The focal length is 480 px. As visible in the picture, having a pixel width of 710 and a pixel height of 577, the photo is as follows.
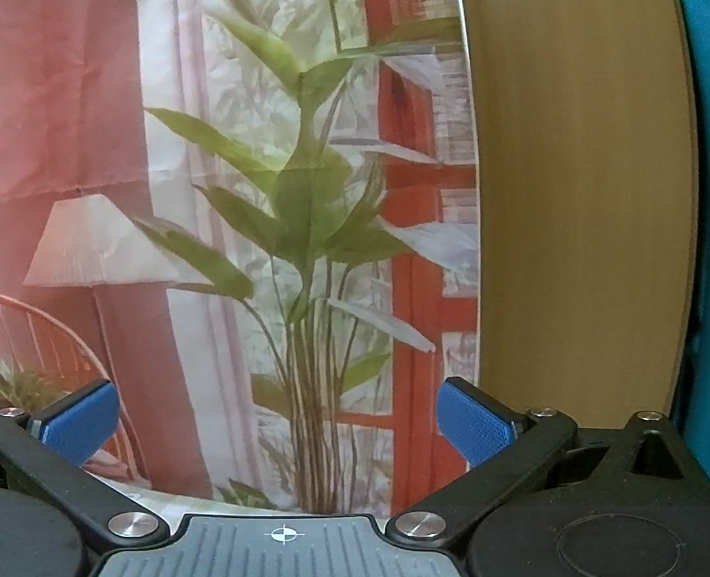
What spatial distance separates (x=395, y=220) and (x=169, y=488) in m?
0.562

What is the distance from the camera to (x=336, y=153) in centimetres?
53.9

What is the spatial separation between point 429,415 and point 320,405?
14.6cm

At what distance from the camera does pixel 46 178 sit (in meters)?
0.541

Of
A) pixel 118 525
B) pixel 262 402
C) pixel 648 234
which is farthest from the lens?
pixel 262 402

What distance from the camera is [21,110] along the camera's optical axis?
20.23 inches

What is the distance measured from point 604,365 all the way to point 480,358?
18.0 centimetres

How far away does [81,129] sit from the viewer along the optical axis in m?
0.525

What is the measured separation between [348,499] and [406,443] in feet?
0.451

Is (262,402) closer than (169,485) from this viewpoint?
Yes

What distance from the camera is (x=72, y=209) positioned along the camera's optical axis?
55.4 cm

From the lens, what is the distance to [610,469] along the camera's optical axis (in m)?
0.071

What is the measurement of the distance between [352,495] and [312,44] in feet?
1.992

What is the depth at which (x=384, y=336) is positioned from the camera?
60.1 centimetres

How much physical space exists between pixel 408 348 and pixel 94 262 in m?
0.420

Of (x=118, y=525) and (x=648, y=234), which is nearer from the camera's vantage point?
(x=118, y=525)

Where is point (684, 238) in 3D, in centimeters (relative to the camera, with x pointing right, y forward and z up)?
(43.7, 53.6, 5.9)

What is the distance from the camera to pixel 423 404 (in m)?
0.624

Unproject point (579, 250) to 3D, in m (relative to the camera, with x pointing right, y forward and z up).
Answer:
(0.285, 0.571, 0.045)

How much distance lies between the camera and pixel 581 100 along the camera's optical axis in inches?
20.44

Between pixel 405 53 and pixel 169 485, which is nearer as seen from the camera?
pixel 405 53

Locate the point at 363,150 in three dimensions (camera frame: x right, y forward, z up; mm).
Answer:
(11, 537, 154)

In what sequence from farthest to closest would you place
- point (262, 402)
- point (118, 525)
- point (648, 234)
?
point (262, 402) → point (648, 234) → point (118, 525)
